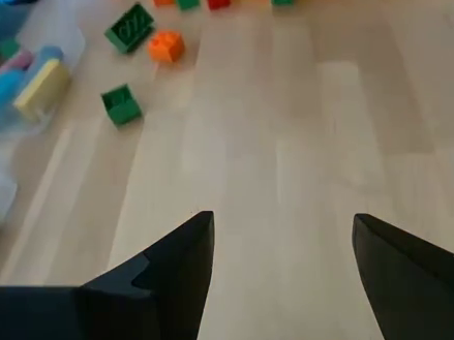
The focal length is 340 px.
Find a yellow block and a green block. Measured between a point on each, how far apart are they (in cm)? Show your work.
Yellow block: pixel (46, 88), depth: about 37.9 cm
Green block: pixel (121, 105), depth: about 34.8 cm
Gap in the image plane: about 10.2 cm
Depth gap = 37.9 - 34.8 = 3.1 cm
Distance = sqrt(gap in the image plane^2 + depth gap^2) = sqrt(10.2^2 + 3.1^2) = 10.7 cm
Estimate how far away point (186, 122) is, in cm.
35.4
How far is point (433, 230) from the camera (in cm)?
25.6
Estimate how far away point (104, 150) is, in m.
0.346
